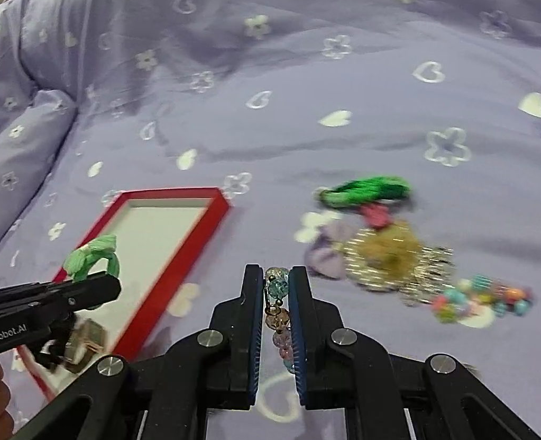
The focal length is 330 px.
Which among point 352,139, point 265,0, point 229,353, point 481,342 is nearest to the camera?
point 229,353

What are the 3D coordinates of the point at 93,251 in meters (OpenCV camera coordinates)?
(-0.125, 0.025, 0.206)

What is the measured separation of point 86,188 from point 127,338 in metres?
0.416

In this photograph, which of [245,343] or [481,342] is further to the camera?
[481,342]

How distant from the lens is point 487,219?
0.216 metres

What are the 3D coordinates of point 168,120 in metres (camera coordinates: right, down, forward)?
(-0.181, -0.174, 0.540)

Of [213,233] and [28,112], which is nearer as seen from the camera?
[213,233]

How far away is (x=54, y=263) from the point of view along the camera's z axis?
1.456 ft

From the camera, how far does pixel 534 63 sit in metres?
0.276

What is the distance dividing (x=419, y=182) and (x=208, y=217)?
211 mm

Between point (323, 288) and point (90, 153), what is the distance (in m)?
0.618

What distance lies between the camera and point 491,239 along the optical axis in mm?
204

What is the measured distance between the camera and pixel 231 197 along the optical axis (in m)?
0.380

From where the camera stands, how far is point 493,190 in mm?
227

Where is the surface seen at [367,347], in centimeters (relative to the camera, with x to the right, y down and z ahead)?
(2.4, 3.2, 7.5)

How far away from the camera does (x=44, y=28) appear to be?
1.949 ft

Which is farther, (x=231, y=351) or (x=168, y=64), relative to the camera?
(x=168, y=64)

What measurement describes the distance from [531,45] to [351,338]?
46.7 cm

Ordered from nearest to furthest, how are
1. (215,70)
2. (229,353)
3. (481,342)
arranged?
(229,353) → (481,342) → (215,70)

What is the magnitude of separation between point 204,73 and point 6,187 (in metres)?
0.556

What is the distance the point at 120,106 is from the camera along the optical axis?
2.040 feet

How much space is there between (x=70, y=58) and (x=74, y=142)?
0.219m

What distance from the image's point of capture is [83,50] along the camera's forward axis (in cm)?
59.6
